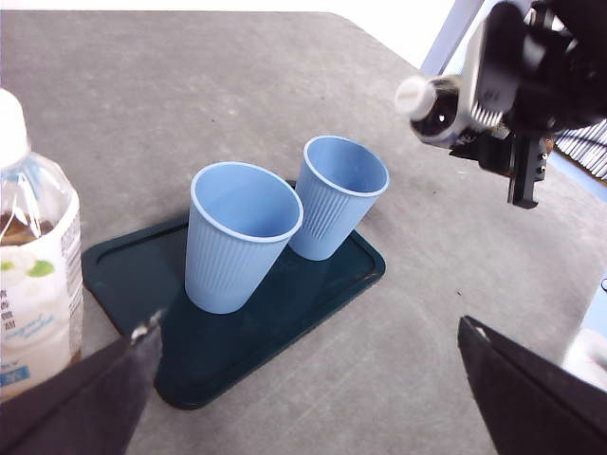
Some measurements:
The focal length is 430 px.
Question: After rotating the image 360 degrees, does the bottle at (41,274) appear to the left of the blue cup at (245,210)?
Answer: Yes.

Question: Should I advise someone starting from the bottle at (41,274) to search to the left in the image for the blue cup at (245,210)?
Answer: No.

